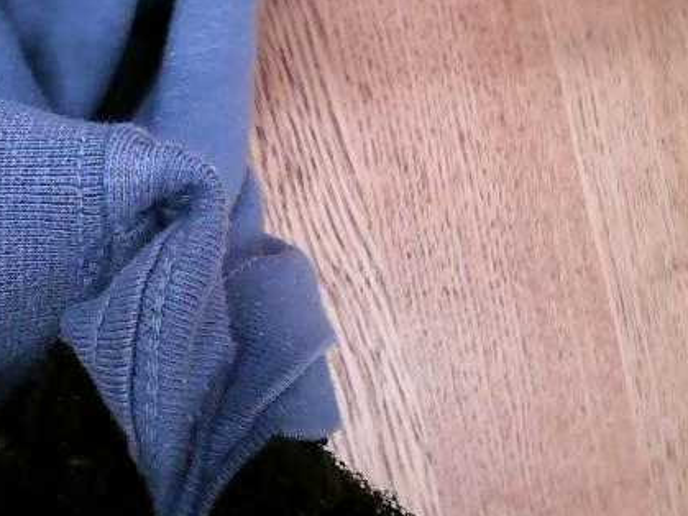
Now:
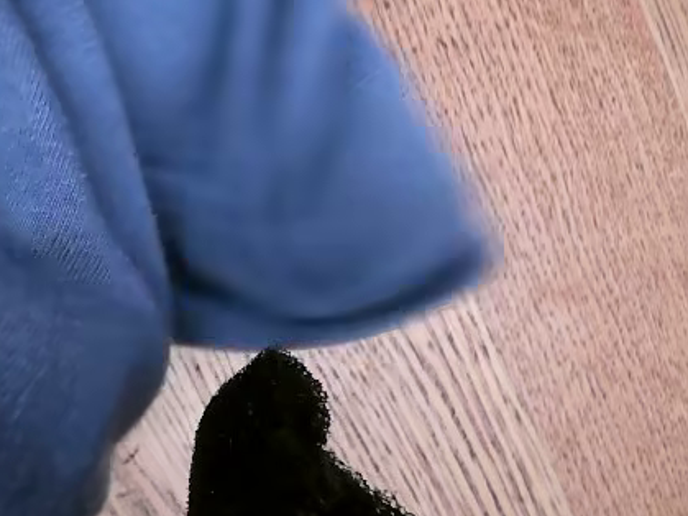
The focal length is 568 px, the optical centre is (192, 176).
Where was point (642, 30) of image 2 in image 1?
[604, 304]
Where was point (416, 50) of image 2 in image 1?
[425, 293]
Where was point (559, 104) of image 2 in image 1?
[530, 352]
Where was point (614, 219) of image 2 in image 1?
[562, 450]
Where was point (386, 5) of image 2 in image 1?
[408, 256]
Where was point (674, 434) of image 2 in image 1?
out of view
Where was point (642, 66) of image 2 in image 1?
[600, 332]
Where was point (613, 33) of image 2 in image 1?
[580, 303]
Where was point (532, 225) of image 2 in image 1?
[497, 445]
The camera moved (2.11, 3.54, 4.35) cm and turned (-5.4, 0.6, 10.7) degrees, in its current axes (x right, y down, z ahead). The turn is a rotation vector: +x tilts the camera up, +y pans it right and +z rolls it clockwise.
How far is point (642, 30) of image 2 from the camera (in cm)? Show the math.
In image 1: (604, 304)
Lens distortion: small
Without the rotation = (604, 304) rotated by (5.4, -0.6, -10.7) degrees = (602, 172)
Shift in y = 172 − 30 = 142 px
Pixels from centre = 172 − 176 = -4 px
Depth = (focal length × move down − pixels from centre × move ahead) ÷ shift = (568 × 3.54 − (-4) × 4.35) ÷ 142 = (2010.72 − (-17.4)) ÷ 142 = 2028.12 ÷ 142 = 14.3 cm
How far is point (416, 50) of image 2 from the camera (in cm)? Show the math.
In image 1: (425, 293)
Lens distortion: small
Without the rotation = (425, 293) rotated by (5.4, -0.6, -10.7) degrees = (428, 194)
Shift in y = 194 − 50 = 144 px
Pixels from centre = 194 − 176 = 18 px
Depth = (focal length × move down − pixels from centre × move ahead) ÷ shift = (568 × 3.54 − 18 × 4.35) ÷ 144 = (2010.72 − 78.3) ÷ 144 = 1932.42 ÷ 144 = 13.4 cm
